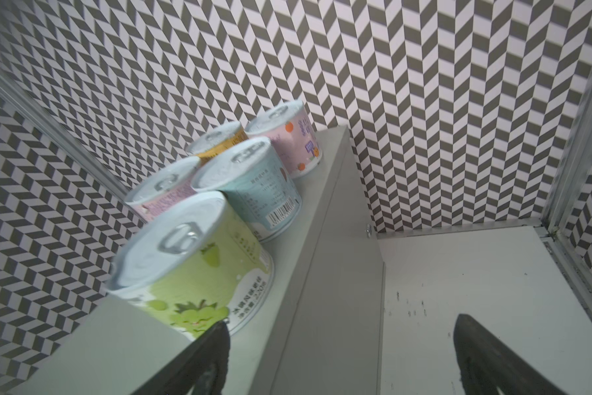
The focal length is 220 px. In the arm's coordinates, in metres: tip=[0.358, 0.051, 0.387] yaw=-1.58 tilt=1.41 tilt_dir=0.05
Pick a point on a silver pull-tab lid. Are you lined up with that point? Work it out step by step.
Silver pull-tab lid: at (154, 240)
Where the gripper would land if lowered vertically: below the image
Gap right in the image ≈ -0.093 m
Gap up in the image ≈ 0.046 m
Image right, in the arm's axes = (cos(yaw), sin(yaw)) = (cos(-1.58), sin(-1.58)) = (-0.009, -1.000)
Image up, in the arm's axes = (-sin(yaw), cos(yaw)) = (1.000, -0.009)
Move = gap right × image right + gap up × image up = -0.093 × (-0.009, -1.000) + 0.046 × (1.000, -0.009) = (0.047, 0.093) m
New position = tip + move = (0.358, 0.051) + (0.047, 0.093) = (0.405, 0.144) m
Length of the move = √(0.047² + 0.093²) = 0.104 m
Lined up (within 0.02 m)? 0.104 ≥ 0.02, so no
